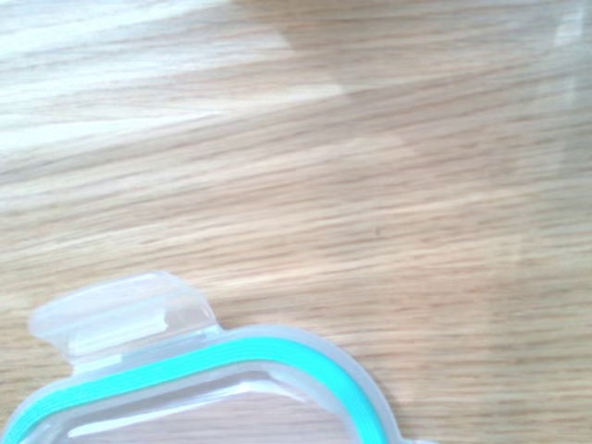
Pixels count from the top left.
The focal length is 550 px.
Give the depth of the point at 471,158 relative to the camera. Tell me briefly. About 14.7 cm.
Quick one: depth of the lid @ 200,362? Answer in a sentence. That's 16.2 cm.
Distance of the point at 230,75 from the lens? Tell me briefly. Close to 16.3 cm.
